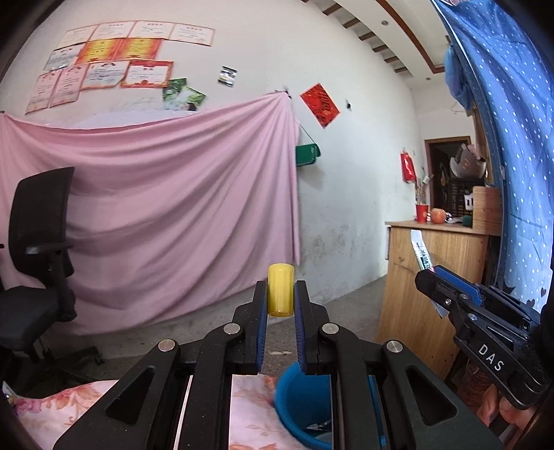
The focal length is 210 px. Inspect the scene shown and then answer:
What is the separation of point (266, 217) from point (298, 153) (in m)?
0.457

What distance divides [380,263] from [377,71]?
259.9cm

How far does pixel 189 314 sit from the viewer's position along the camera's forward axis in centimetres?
102.3

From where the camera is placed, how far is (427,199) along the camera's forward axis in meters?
3.075

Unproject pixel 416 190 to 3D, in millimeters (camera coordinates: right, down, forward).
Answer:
(2124, -658, 2727)

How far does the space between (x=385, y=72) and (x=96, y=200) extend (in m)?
3.676

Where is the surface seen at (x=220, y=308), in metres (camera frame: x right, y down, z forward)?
(-0.325, 0.429, 1.126)

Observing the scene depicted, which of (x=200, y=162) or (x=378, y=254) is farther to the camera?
(x=378, y=254)

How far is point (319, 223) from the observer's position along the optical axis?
1.509 m

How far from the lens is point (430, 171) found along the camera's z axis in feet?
9.789

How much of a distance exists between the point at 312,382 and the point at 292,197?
3.382 ft

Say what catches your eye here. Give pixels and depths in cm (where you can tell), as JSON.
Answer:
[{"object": "wooden cabinet", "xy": [404, 300], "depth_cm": 69.3}, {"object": "sachet", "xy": [420, 253]}, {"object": "blue bucket", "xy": [301, 391], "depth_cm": 34.6}, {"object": "black office chair", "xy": [38, 249]}, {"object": "floral cloth", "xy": [253, 408], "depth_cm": 22.5}, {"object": "pink sheet", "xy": [173, 215], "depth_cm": 89.8}]

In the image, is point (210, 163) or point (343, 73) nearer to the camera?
point (210, 163)

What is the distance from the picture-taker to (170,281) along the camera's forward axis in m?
0.901

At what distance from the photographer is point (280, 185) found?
1.205 m

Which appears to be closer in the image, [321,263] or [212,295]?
[212,295]

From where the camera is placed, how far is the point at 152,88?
2.562ft

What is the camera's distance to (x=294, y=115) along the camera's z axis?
1255mm
